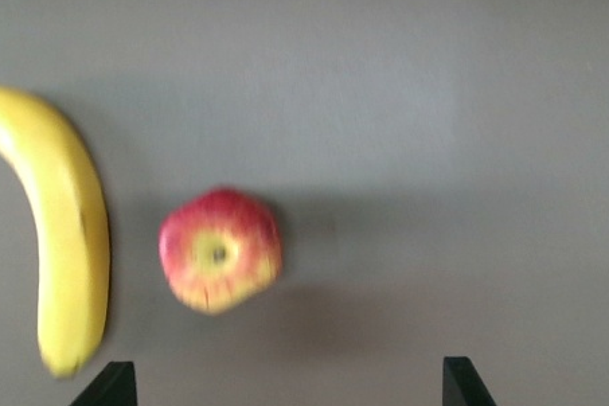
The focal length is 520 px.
- Would pushing the apple at (221, 249) to the right, as seen from the camera, move it toward the banana at (15, 121)?
- No.
- Moving the banana at (15, 121) the greatest distance sideways to touch a side border, which border, right or left, would it touch?
- Right.
- Turn the image a quarter turn counterclockwise. Which of the banana at (15, 121) or the apple at (221, 249) would then be further left?
- The banana.
- Is the gripper's right side, from the camera's view, the side facing the apple at (221, 249)?
- No.
